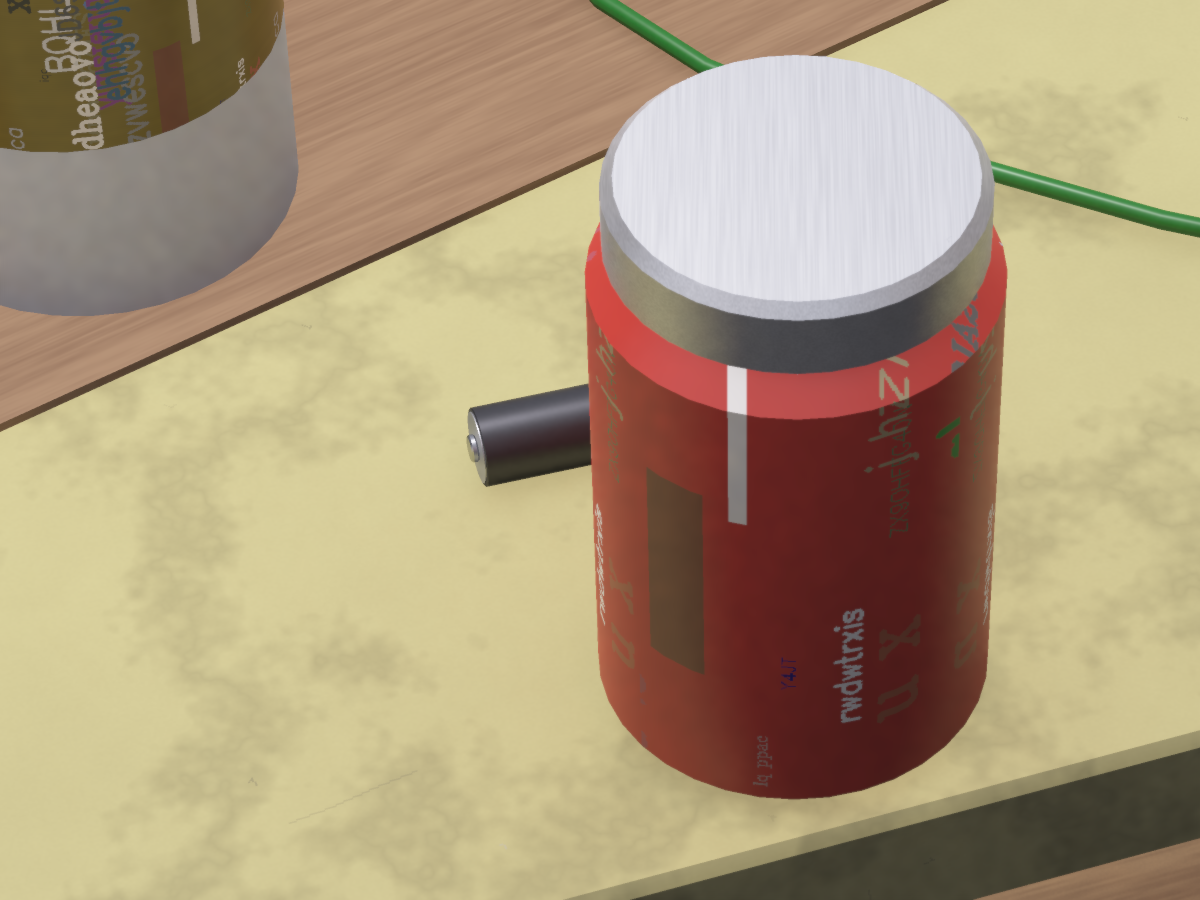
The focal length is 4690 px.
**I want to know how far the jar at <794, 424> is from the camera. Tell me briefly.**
It's roughly 27.8 in from the lens.

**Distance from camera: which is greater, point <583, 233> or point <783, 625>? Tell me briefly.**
Point <583, 233> is further away.

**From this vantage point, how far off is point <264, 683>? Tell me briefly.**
Depth: 31.4 in.

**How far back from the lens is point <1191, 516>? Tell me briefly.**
The depth is 32.3 in.

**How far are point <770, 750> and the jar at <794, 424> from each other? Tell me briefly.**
Estimated: 2.9 in.

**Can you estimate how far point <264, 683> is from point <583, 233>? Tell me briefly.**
Approximately 4.9 in.

